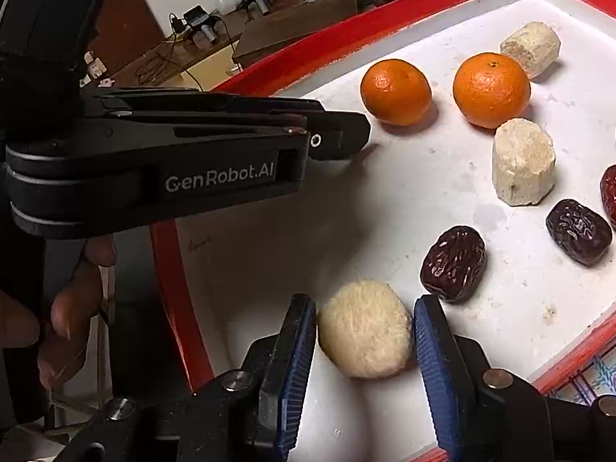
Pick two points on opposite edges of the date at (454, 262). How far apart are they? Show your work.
Actual span ≈ 2.2 cm
Opposite edges: (430, 248), (482, 278)
Apparent span = sqrt((482 - 430)^2 + (278 - 248)^2) = 60 px
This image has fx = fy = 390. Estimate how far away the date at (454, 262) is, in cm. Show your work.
Depth = focal length * actual span / apparent span = 390 * 2.2 / 60 = 14.3 cm
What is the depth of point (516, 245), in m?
0.14
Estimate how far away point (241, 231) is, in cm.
17.9
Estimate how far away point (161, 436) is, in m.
0.06
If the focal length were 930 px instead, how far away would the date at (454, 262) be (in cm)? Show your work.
Depth = focal length * actual span / apparent span = 930 * 2.2 / 60 = 34.1 cm
